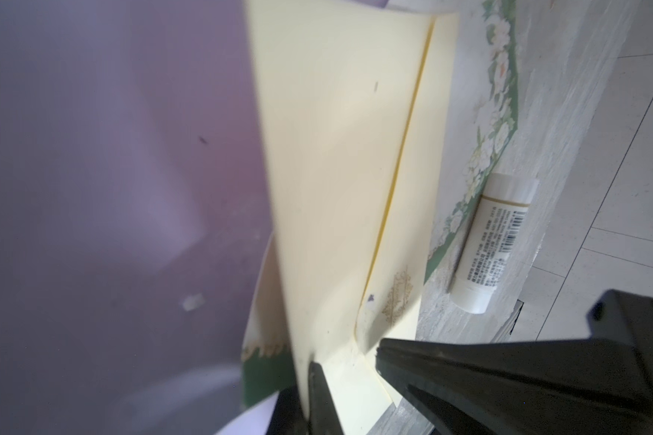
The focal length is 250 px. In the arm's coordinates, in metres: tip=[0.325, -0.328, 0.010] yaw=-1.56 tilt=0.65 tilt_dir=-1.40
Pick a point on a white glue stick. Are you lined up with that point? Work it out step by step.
White glue stick: pixel (507, 196)
Going straight down, the gripper lands at: (290, 365)
Offset right in the image ≈ 0.162 m
Offset up in the image ≈ 0.041 m
Image right, in the arm's axes = (cos(yaw), sin(yaw)) = (cos(-1.56), sin(-1.56)) = (0.011, -1.000)
Image up, in the arm's axes = (-sin(yaw), cos(yaw)) = (1.000, 0.011)
Move = offset right * image right + offset up * image up = 0.162 * (0.011, -1.000) + 0.041 * (1.000, 0.011) = (0.043, -0.162) m
Goal = tip + move = (0.325, -0.328) + (0.043, -0.162) = (0.368, -0.490) m
Distance to move = sqrt(0.043^2 + (-0.162)^2) = 0.168 m
Lined up (within 0.02 m)? 0.168 >= 0.02, so no
